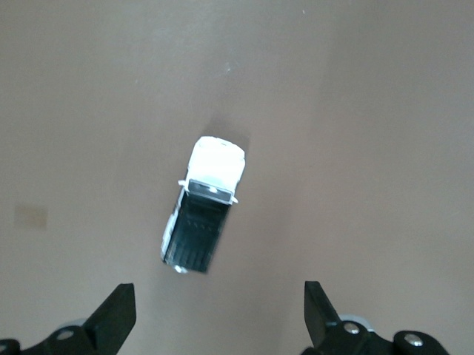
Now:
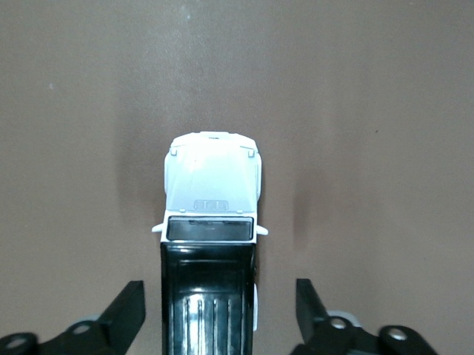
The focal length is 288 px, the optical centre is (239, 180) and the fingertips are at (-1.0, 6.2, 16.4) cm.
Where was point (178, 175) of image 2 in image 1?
[200, 159]
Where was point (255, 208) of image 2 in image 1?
[233, 189]
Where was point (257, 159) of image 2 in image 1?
[243, 162]
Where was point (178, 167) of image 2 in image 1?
[201, 154]
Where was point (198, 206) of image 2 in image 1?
[205, 178]
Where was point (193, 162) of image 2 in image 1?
[210, 153]
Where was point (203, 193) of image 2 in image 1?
[210, 172]
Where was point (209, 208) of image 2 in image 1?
[211, 181]
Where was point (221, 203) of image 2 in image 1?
[217, 180]
